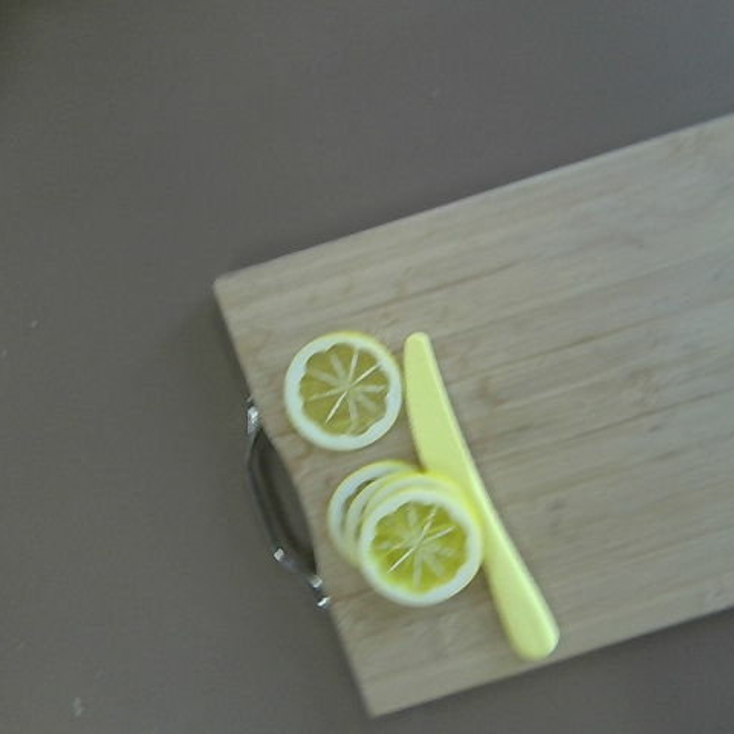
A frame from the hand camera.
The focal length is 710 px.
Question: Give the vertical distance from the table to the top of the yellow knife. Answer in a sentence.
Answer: Measured up from the table, the highest point of the yellow knife is at 0.022 metres.

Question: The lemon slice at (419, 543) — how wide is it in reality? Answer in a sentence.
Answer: Width-wise, the lemon slice at (419, 543) comes in at 0.059 metres.

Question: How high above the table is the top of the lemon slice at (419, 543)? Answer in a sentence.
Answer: Measured up from the table, the highest point of the lemon slice at (419, 543) is at 0.032 metres.

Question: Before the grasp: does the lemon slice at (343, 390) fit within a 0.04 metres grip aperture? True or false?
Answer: false

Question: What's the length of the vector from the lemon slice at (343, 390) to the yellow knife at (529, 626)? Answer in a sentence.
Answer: The segment joining the lemon slice at (343, 390) and the yellow knife at (529, 626) has a length of 0.148 metres.

